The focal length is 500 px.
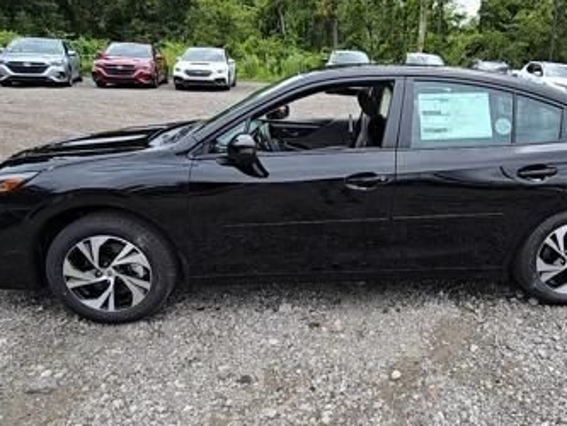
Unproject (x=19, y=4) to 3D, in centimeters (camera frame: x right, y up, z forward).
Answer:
(-1484, 1205, 3168)

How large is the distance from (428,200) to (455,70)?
840 millimetres

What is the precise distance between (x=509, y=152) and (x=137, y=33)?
33.5 m

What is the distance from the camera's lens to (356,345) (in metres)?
2.71

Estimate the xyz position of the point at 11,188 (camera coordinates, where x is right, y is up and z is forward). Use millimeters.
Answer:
(-1430, 137, 2990)

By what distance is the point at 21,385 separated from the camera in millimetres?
2634

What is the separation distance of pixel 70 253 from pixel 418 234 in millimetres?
1920

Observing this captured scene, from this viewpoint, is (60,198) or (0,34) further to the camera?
(0,34)

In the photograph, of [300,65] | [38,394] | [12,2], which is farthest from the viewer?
[12,2]

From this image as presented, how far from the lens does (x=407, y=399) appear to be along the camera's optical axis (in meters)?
2.28

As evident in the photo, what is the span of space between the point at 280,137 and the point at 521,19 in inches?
1187

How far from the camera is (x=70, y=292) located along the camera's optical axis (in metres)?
3.04

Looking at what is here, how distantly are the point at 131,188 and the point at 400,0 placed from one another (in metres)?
32.5

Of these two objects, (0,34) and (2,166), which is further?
(0,34)

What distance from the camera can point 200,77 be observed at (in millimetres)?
15982

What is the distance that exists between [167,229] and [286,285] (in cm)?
87

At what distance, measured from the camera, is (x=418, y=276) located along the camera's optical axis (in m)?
2.92

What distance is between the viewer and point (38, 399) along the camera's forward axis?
2529 millimetres

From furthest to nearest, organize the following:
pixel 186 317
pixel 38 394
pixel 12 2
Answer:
pixel 12 2, pixel 186 317, pixel 38 394

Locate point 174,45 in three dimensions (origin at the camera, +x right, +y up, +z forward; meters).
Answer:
(-5.25, 8.42, 26.30)

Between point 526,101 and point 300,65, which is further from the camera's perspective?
point 300,65

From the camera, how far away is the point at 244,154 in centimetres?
272

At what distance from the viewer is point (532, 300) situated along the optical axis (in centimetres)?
298
